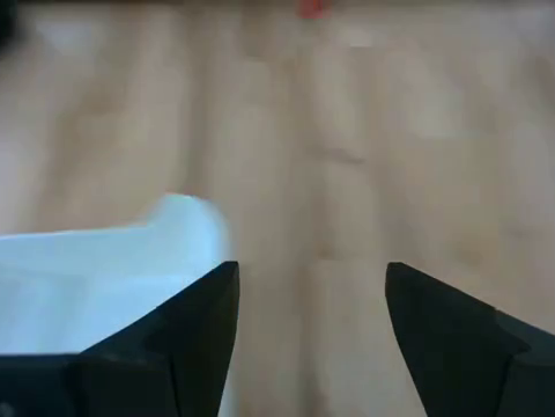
Input: Find the distance between the spot at pixel x=235, y=75 and the camera. (in m) Reply in plain English.
Output: 0.303 m from the camera.
Input: In this picture, how far from the camera is the spot at pixel x=95, y=17, in m? Reply in plain English.
Output: Its depth is about 0.335 m.
Input: What's the distance between the spot at pixel x=243, y=254 and the spot at pixel x=7, y=110, in m? Reply in plain English.
Output: Best guess: 0.216 m.
Input: Estimate depth: the spot at pixel x=478, y=145. (in m) Reply in plain English.
Output: It's 0.274 m away.
Input: I want the depth gap: how far behind the spot at pixel x=243, y=254 is the spot at pixel x=7, y=110, in m? Reply in plain English.
Output: Around 0.052 m deeper.
Input: Determine whether the spot at pixel x=300, y=37 is positioned at a distance of less than 0.5 m from the camera. (yes/no)
Output: yes
Input: What's the distance to the spot at pixel x=540, y=338 from the camera position, in m? Reply in plain English.
Output: The depth is 0.062 m.
